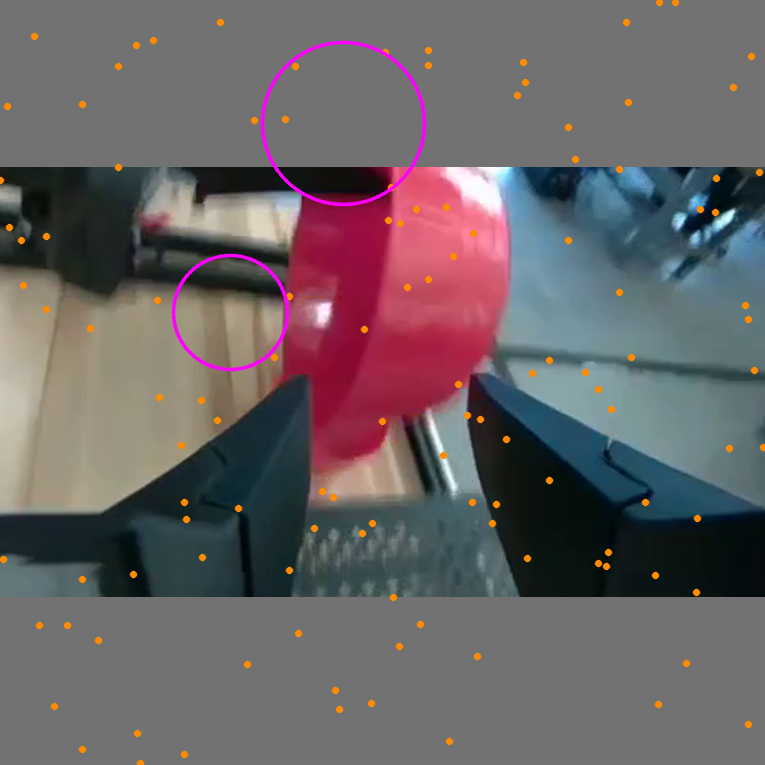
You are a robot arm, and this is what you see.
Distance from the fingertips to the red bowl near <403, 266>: 7.6 centimetres.
